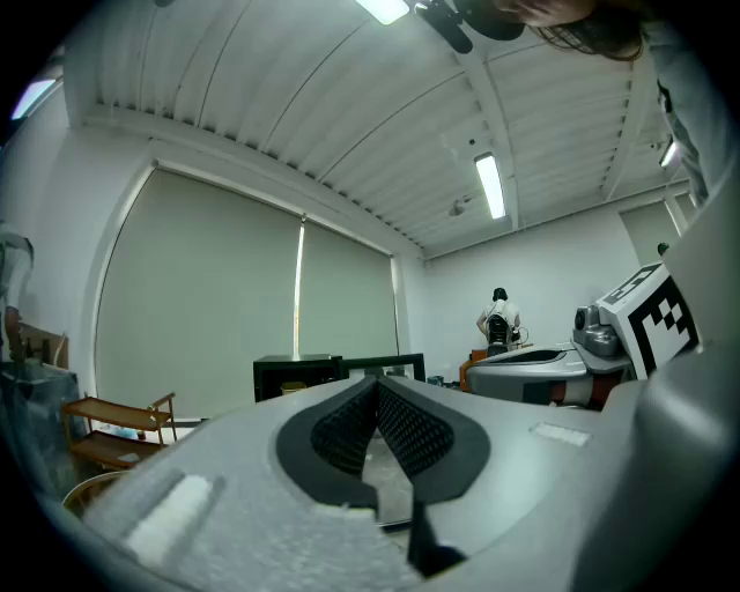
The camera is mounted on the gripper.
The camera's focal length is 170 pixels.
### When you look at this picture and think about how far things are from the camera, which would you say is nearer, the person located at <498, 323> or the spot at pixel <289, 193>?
the spot at pixel <289, 193>

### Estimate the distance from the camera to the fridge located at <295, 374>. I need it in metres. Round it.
about 0.8 m

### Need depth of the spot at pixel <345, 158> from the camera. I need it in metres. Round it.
about 1.6 m

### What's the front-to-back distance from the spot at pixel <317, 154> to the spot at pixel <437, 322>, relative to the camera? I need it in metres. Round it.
about 1.9 m

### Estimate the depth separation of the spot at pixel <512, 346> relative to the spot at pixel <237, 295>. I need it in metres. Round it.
about 0.6 m

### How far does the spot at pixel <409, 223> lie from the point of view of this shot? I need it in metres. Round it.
about 2.8 m

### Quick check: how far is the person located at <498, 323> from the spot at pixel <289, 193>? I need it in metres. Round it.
about 3.1 m

